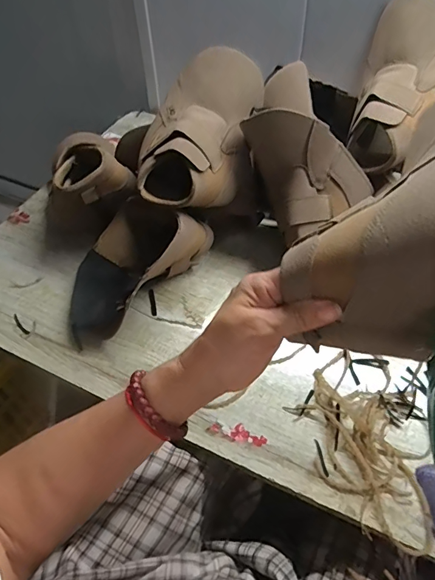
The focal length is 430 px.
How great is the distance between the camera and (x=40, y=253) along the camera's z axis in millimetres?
694

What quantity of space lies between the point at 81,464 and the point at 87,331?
0.295 metres

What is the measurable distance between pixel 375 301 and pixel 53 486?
0.839 ft

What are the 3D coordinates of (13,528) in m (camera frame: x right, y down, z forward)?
(-0.143, 0.166, 0.299)

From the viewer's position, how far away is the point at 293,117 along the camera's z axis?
54.7 cm

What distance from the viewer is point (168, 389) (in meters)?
0.300

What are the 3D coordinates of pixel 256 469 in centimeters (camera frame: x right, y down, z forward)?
(4.3, 19.6, 46.7)

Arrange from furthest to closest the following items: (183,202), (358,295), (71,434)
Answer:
1. (183,202)
2. (71,434)
3. (358,295)

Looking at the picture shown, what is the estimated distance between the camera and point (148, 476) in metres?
0.462

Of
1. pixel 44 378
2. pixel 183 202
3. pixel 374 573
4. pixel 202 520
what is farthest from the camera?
pixel 44 378

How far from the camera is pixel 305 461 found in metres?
0.470

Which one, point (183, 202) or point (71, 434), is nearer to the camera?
point (71, 434)

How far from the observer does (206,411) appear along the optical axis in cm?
50.7

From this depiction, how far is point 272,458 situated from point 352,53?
0.665 metres

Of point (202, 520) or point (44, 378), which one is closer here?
point (202, 520)

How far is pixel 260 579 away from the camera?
1.462 feet

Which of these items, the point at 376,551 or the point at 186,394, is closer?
the point at 186,394

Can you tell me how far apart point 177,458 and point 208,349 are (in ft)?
0.795

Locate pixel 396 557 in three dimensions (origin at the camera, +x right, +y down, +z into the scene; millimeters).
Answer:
(194, 289, 464)

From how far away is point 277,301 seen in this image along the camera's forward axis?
0.297m

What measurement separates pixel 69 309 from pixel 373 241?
47.4 centimetres

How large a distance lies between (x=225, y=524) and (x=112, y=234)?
42.6 cm

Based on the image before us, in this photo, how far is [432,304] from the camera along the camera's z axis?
0.858 ft
